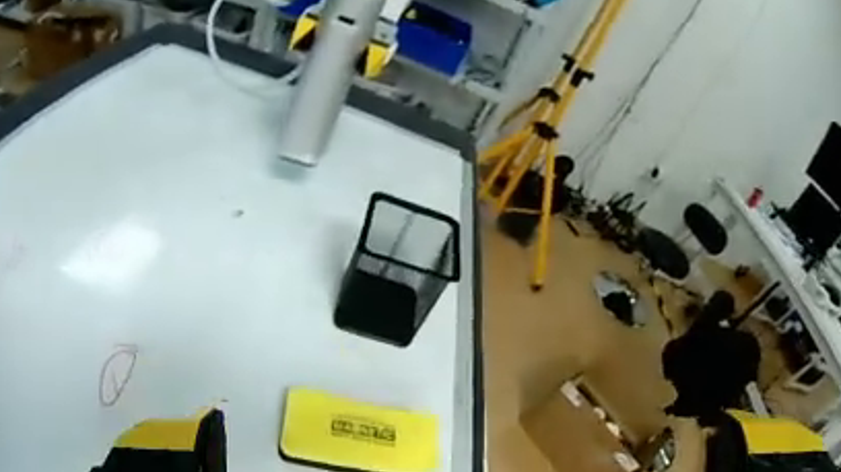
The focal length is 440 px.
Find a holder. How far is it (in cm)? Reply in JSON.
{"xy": [400, 266], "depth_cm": 30.6}
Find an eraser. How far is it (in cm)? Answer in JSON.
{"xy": [359, 433], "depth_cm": 26.3}
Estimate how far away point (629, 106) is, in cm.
247.8
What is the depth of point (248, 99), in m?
0.547
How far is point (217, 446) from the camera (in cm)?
7.7
